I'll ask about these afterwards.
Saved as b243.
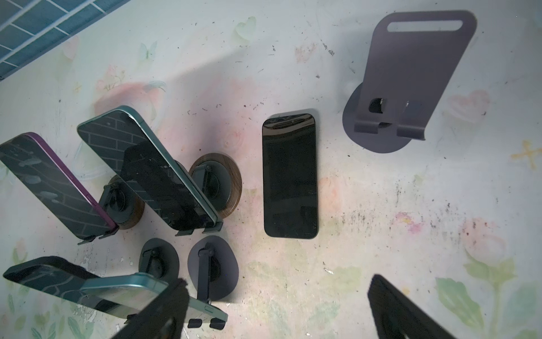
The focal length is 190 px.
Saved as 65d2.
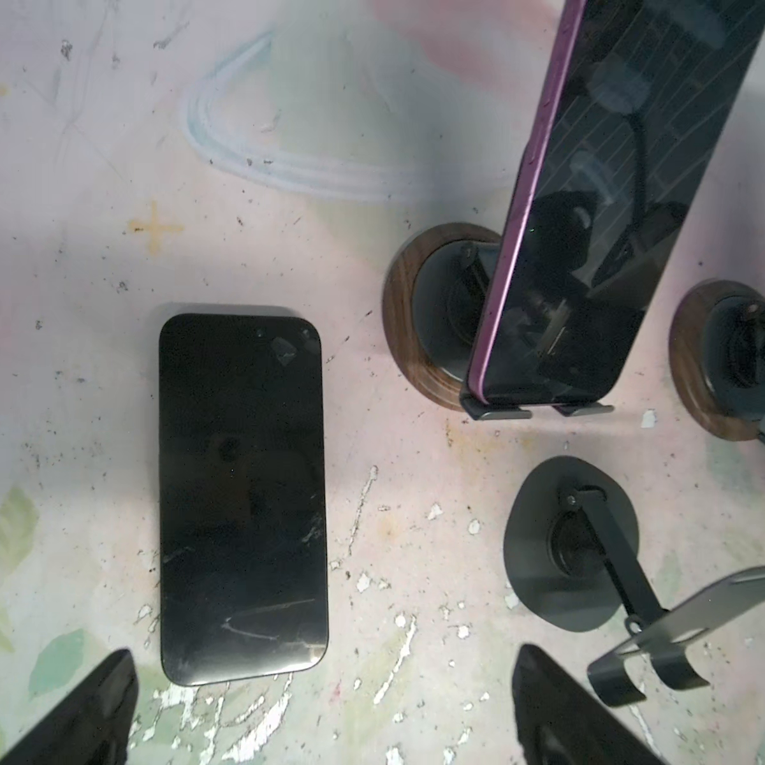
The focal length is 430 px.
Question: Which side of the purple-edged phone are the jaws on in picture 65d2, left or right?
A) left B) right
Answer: A)

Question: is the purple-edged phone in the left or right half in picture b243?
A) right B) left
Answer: B)

